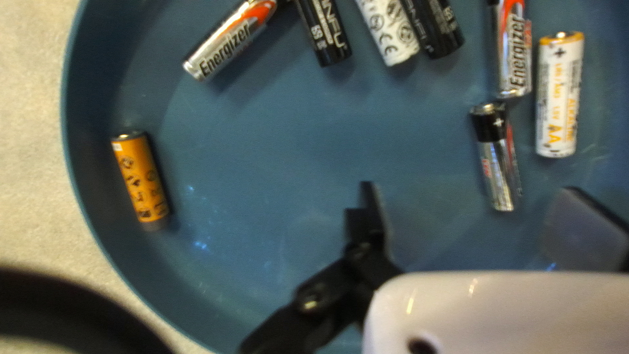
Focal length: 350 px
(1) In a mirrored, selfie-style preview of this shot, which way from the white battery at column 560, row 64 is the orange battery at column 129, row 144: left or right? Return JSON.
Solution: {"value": "right"}
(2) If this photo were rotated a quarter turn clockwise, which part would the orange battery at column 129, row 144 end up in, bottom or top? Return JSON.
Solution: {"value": "top"}
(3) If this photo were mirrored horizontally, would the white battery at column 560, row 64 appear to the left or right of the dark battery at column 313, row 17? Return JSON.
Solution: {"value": "left"}
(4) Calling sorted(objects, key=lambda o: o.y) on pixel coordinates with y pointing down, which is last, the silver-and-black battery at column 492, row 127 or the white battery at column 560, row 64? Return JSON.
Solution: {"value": "the silver-and-black battery"}
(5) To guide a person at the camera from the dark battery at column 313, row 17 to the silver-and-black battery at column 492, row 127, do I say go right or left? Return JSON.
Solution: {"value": "right"}
